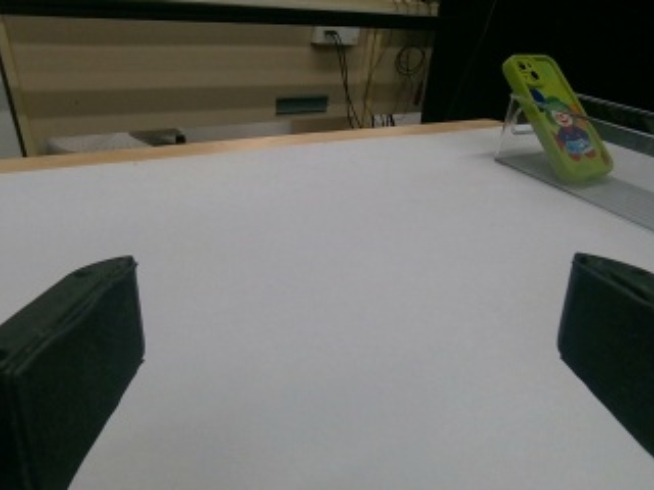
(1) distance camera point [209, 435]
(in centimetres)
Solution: 17 centimetres
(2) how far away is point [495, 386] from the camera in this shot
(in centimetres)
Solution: 22 centimetres
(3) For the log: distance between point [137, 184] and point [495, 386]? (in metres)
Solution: 0.31 metres
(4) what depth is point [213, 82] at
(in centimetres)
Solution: 143 centimetres
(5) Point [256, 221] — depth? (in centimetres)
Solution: 33 centimetres
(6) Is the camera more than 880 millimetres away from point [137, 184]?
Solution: no
